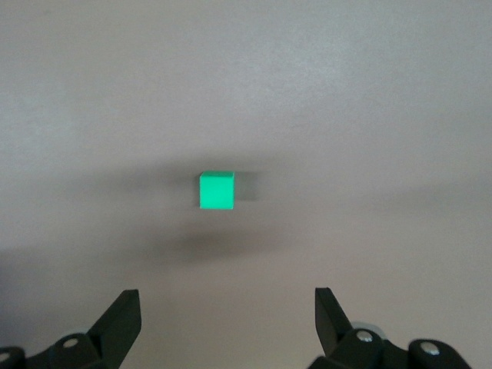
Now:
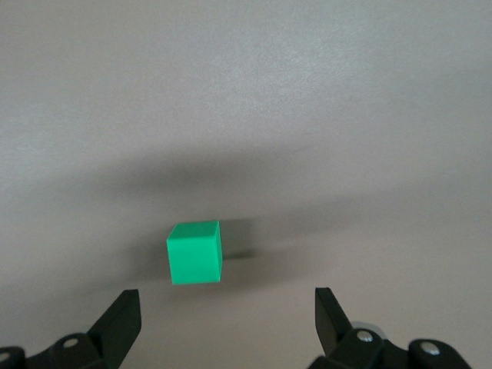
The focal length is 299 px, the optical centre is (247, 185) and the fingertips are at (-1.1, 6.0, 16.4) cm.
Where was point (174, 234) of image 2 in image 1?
[205, 174]
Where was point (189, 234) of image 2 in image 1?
[214, 175]
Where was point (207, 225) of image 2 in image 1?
[226, 172]
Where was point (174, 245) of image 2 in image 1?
[204, 180]
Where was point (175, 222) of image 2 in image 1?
[203, 169]
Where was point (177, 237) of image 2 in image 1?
[207, 176]
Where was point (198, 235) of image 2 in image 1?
[221, 176]
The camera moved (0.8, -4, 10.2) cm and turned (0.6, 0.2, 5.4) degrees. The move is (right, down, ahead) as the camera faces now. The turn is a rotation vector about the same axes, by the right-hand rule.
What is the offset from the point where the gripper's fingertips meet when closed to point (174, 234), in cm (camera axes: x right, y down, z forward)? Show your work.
Match in image 1: (205, 174)
Lens distortion: small
Corrected for the turn = (205, 174) rotated by (-0.6, -0.2, -5.4) degrees = (203, 181)
Parallax in y = 181 - 234 = -53 px
Pixels from centre = 181 - 185 = -4 px
Depth = (focal length · move down - pixels from centre · move ahead) / parallax = (299 · (-4) - (-4) · 10.2) / (-53) = (-1196 - (-40.8)) / (-53) = -1155.2 / (-53) = 21.8 cm
Right of the camera = (x - centre x) · depth / focal length = (174 - 247) · 21.8 / 299 = -5.3 cm
Down from the camera = (y - centre y) · depth / focal length = (234 - 185) · 21.8 / 299 = 3.6 cm
From the fingertips = (right, down, depth) - fingertips = (-5.3, 3.6, 21.8) - (-1.1, 6.0, 16.4) = (-4.2, -2.4, 5.4) cm
Would closing now pinch that exact spot? no
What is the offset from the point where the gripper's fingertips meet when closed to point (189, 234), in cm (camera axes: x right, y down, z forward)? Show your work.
Match in image 1: (214, 175)
Lens distortion: small
Corrected for the turn = (214, 175) rotated by (-0.6, -0.2, -5.4) degrees = (212, 181)
Parallax in y = 181 - 234 = -53 px
Pixels from centre = 181 - 185 = -4 px
Depth = (focal length · move down - pixels from centre · move ahead) / parallax = (299 · (-4) - (-4) · 10.2) / (-53) = (-1196 - (-40.8)) / (-53) = -1155.2 / (-53) = 21.8 cm
Right of the camera = (x - centre x) · depth / focal length = (189 - 247) · 21.8 / 299 = -4.2 cm
Down from the camera = (y - centre y) · depth / focal length = (234 - 185) · 21.8 / 299 = 3.6 cm
From the fingertips = (right, down, depth) - fingertips = (-4.2, 3.6, 21.8) - (-1.1, 6.0, 16.4) = (-3.1, -2.4, 5.4) cm
Would closing now pinch that exact spot? no
